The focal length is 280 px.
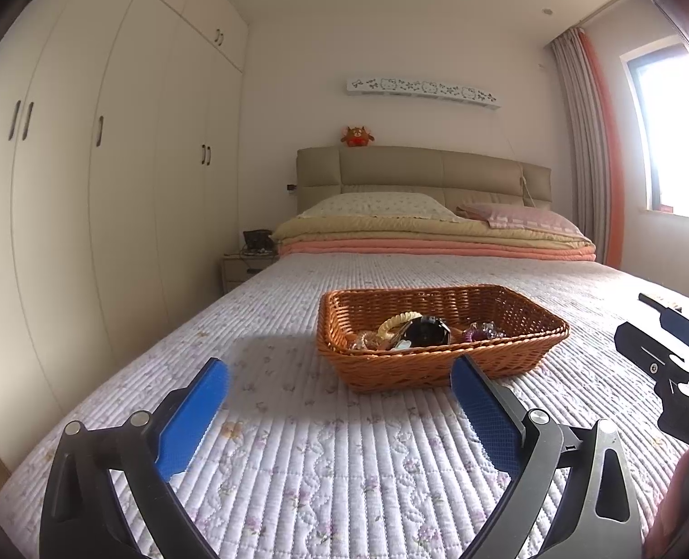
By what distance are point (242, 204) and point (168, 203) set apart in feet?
2.707

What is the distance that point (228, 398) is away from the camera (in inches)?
9.48

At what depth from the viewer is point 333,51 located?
161.6cm

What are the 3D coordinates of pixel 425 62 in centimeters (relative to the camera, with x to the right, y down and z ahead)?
(62.4, -166.5, 158.6)

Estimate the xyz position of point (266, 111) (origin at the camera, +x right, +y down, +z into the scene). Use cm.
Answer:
(-58.0, -126.5, 176.8)

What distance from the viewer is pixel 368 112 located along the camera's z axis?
172.8 cm

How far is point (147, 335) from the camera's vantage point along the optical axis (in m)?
1.011

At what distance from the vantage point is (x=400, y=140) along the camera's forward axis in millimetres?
1761

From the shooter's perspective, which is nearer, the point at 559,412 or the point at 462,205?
the point at 559,412

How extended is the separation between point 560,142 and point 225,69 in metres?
2.700

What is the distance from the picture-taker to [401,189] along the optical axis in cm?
168.0

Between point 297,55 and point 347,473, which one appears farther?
point 297,55

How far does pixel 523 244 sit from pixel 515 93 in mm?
1503

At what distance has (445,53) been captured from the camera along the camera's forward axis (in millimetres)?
1547

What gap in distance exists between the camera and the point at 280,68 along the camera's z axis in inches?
65.85

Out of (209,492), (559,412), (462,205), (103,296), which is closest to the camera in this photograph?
(209,492)

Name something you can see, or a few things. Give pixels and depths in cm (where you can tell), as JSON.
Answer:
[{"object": "yellow coiled band", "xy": [398, 321]}, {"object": "nightstand", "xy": [246, 268], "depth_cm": 167.4}, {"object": "black bangle", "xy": [427, 331]}, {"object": "brown wicker basket", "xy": [441, 367], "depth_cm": 23.9}]

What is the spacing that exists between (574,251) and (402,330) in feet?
4.883
